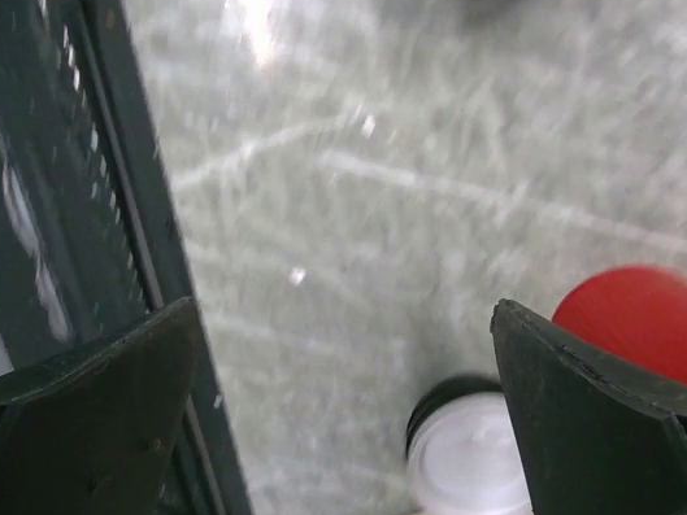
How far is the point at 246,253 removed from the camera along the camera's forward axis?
33.9cm

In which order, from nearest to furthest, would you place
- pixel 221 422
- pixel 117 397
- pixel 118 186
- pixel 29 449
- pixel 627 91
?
1. pixel 29 449
2. pixel 117 397
3. pixel 627 91
4. pixel 118 186
5. pixel 221 422

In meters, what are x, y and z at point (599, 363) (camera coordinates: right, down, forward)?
(0.048, 0.020, 0.093)

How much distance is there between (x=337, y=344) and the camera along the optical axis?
349mm

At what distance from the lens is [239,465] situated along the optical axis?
1.280 feet

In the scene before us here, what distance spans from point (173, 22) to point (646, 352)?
312 mm

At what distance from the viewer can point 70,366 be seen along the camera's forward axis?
0.10m

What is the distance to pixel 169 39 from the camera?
0.31 m

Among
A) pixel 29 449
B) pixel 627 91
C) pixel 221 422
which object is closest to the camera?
pixel 29 449

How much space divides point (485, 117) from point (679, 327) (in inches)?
5.95

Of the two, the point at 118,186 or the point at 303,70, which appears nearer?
the point at 303,70

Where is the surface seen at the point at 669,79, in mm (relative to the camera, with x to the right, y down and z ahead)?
(184, -100, 276)

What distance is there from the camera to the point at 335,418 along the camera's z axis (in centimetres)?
36.6

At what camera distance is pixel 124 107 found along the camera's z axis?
1.064 feet

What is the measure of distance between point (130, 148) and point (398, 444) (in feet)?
0.89

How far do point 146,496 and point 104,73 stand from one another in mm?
285

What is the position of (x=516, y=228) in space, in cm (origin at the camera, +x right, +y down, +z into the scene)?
(10.7, -1.8, 31.1)

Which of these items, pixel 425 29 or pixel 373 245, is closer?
pixel 425 29

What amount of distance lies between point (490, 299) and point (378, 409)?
11.1 cm

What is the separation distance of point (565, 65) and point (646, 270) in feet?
0.44

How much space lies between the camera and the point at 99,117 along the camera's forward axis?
327 mm

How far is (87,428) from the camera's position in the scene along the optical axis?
92 mm
